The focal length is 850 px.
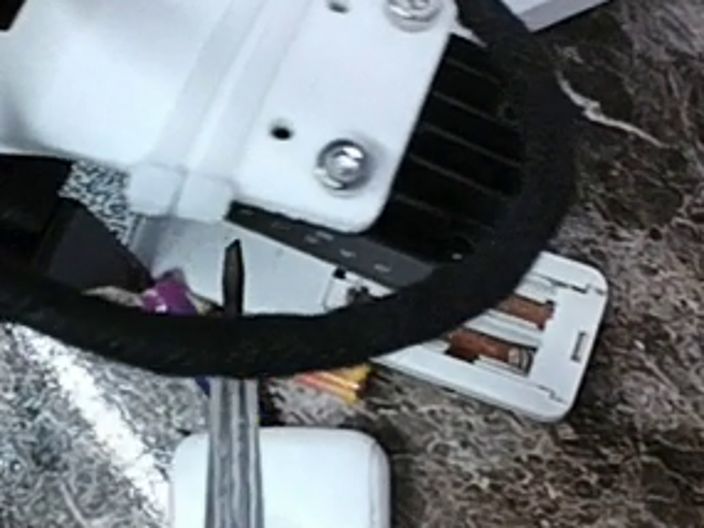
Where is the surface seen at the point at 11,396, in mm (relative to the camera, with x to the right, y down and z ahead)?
(-98, 38, 229)

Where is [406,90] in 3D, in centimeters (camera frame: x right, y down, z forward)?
(0.7, -2.2, 10.6)

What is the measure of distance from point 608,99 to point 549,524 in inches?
4.27

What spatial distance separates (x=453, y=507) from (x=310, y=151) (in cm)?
12.5

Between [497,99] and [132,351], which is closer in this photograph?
[132,351]

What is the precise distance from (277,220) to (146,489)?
13.0 cm

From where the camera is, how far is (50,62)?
10.5cm

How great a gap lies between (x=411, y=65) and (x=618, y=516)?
0.133 m

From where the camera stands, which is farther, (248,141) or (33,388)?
(33,388)

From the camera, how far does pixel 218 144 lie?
101mm

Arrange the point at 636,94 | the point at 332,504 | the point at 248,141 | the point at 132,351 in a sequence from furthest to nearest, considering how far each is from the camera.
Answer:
the point at 636,94 → the point at 332,504 → the point at 248,141 → the point at 132,351

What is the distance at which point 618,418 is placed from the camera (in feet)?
0.648

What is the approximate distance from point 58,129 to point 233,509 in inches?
2.06

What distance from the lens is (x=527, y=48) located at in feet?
0.353

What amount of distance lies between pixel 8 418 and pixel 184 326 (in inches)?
6.78

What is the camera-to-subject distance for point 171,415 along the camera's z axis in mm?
219

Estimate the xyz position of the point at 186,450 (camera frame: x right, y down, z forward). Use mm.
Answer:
(-40, 45, 199)

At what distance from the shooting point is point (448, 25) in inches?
4.30

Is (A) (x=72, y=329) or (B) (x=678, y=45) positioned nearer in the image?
(A) (x=72, y=329)

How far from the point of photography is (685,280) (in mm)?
201

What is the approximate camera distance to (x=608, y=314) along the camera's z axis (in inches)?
8.00

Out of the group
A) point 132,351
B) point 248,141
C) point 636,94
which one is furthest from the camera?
point 636,94

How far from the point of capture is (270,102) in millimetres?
104
